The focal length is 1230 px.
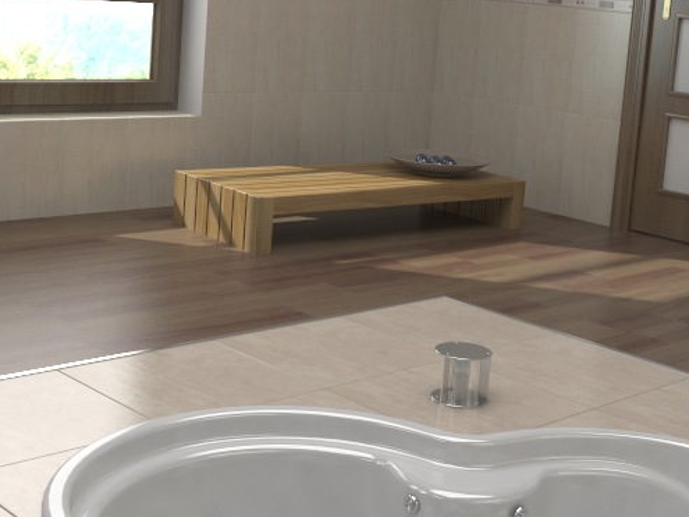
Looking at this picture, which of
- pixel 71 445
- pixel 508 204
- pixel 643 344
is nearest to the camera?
pixel 71 445

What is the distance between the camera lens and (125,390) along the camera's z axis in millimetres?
3166

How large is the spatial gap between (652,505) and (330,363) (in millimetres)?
971

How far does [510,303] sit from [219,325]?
3.52ft

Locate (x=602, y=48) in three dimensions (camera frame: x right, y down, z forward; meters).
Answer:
(1.21, -0.99, 5.71)

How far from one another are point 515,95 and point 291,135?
1152 millimetres

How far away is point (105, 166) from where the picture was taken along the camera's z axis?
17.2 ft

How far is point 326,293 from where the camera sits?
424 cm

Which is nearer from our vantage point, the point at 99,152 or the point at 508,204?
the point at 99,152

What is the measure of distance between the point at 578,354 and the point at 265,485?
1.17 meters

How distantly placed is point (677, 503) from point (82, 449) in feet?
4.55

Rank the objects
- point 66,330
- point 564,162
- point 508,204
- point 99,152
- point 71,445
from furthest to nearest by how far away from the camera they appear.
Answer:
1. point 564,162
2. point 508,204
3. point 99,152
4. point 66,330
5. point 71,445

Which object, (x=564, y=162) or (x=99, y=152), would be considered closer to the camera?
(x=99, y=152)

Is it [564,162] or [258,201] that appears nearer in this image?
[258,201]

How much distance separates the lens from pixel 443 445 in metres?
2.94

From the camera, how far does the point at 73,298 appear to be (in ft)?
13.0

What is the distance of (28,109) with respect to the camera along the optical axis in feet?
16.9

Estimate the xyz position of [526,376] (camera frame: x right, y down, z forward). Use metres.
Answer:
(0.51, 0.33, 3.49)

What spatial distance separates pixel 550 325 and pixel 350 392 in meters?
1.02

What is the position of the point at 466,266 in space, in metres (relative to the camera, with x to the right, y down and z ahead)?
(0.47, 0.03, 4.77)

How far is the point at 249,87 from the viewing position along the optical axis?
569 cm

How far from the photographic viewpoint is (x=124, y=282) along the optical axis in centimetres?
420

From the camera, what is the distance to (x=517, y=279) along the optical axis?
463cm
